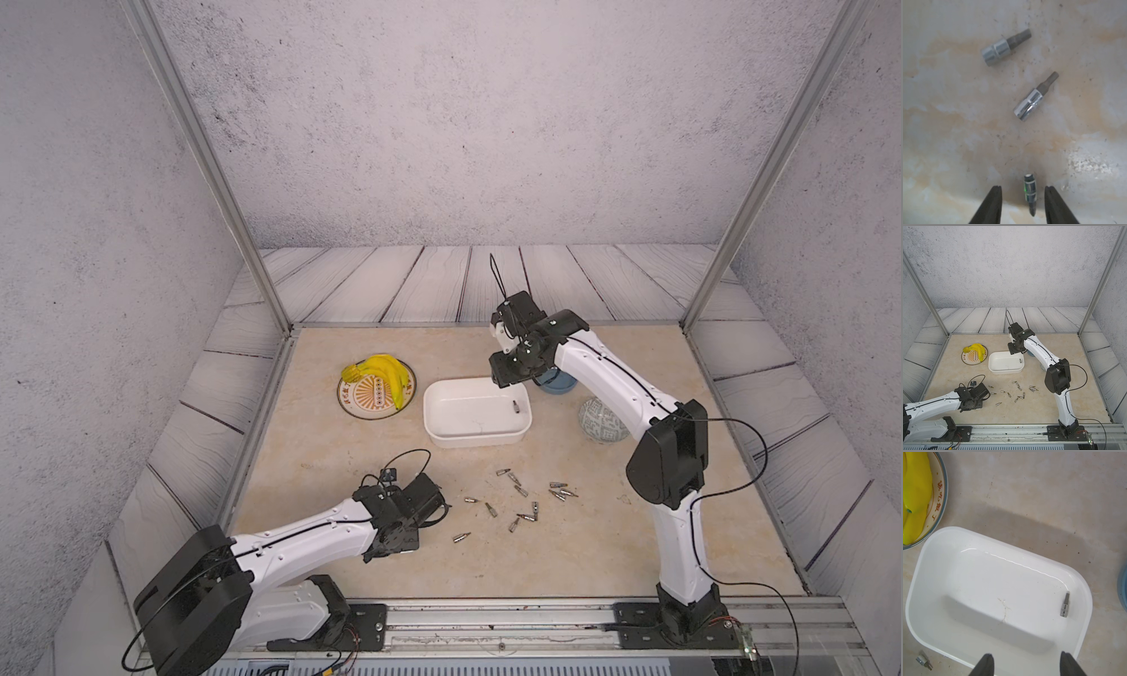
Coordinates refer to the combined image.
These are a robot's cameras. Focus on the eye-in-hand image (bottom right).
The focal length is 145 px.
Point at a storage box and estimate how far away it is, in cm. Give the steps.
Pixel: (924, 581)
Edge pixels: (911, 580), (1082, 642)
Size in the image = √((1082 − 911)² + (642 − 580)²) = 182 px
Actual size ≈ 24.5 cm
Distance = focal length × actual size / size in the image = 145 × 24.5 / 182 = 19.5 cm
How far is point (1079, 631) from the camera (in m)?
0.19
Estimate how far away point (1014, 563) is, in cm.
25.6
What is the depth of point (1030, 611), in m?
0.25
